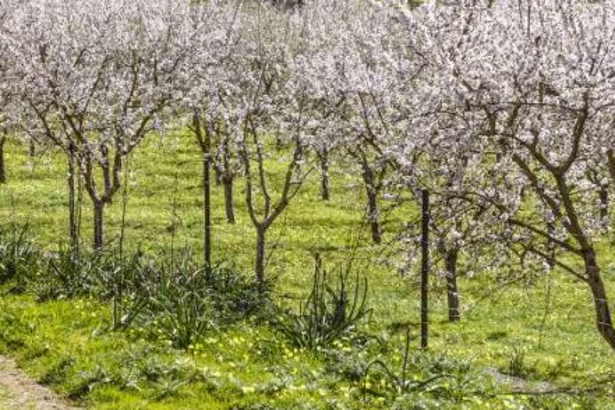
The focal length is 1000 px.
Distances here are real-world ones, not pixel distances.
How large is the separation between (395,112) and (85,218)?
43.0 ft

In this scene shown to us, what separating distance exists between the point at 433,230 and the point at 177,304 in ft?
21.3

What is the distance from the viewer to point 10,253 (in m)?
18.4

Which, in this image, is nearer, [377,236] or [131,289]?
[131,289]

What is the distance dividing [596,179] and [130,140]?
14751 millimetres

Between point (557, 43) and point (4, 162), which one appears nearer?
point (557, 43)

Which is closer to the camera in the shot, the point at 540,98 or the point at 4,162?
the point at 540,98

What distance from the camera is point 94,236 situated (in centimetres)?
2752

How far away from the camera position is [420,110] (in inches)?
659

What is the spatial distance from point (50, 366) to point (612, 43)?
30.6ft

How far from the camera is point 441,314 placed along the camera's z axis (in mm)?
24816

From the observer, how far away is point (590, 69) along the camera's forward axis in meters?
14.7

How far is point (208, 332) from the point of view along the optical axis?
1508 centimetres

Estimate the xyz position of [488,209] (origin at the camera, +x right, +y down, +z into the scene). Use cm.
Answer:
(297, 9, 1737)

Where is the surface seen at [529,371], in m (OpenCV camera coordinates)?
(3.86, 2.96, 18.52)

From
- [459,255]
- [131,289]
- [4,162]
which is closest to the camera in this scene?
[131,289]

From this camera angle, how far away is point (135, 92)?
30.3 meters

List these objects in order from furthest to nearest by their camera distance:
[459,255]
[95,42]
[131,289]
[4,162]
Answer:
[4,162], [95,42], [459,255], [131,289]

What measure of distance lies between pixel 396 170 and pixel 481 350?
465 centimetres

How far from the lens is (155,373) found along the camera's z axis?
521 inches

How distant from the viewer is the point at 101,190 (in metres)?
35.6

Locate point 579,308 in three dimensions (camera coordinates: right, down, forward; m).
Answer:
(6.37, 2.48, 25.07)

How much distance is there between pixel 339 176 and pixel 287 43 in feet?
19.5
